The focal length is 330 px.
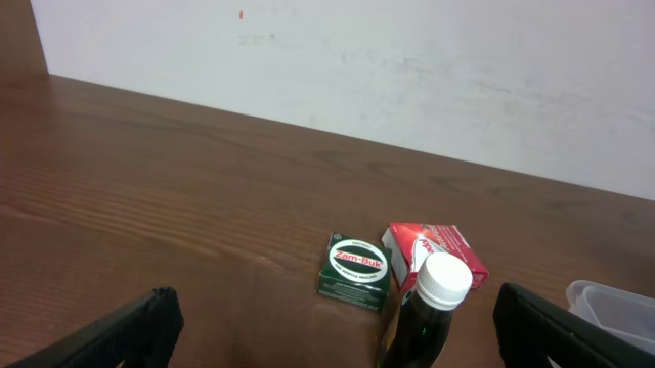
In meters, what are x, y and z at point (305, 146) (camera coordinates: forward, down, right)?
(0.547, -0.063, -0.040)

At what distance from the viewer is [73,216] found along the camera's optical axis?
0.325 metres

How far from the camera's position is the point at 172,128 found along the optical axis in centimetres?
51.7

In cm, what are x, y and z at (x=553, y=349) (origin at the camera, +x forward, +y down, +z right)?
(7.1, 3.5, 4.8)

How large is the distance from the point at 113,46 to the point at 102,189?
33.4 cm

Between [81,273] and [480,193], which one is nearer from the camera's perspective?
[81,273]

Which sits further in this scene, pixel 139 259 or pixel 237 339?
pixel 139 259

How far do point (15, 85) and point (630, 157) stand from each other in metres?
1.056

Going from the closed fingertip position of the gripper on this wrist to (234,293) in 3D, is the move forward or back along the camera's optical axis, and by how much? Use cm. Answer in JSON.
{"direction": "forward", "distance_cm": 19.0}

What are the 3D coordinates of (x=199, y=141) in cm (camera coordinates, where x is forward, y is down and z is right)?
(49.6, -6.5, -19.5)

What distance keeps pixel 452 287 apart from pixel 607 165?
1.944 feet

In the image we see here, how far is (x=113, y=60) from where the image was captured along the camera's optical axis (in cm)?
57.6

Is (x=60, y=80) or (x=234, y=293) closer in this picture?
(x=234, y=293)

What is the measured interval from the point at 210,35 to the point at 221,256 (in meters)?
0.392

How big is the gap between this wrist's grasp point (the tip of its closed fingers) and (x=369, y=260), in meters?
0.222

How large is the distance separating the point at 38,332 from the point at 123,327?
0.768ft

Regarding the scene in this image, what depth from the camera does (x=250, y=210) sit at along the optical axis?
38.5 centimetres

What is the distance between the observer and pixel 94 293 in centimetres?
26.1

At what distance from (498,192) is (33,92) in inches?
30.48

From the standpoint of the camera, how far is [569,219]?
506mm

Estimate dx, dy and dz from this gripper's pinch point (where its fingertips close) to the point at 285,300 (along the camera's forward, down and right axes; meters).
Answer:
(0.195, 0.067, -0.038)

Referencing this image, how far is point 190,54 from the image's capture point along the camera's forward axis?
0.558 metres

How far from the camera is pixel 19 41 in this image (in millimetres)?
546

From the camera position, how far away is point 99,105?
1.762ft

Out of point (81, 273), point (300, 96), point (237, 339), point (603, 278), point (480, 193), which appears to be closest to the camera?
point (237, 339)

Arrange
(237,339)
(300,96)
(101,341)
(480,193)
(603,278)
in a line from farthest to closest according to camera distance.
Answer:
(300,96)
(480,193)
(603,278)
(237,339)
(101,341)

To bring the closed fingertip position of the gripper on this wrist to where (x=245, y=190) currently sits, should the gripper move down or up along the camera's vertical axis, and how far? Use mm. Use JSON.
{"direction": "up", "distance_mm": 27}
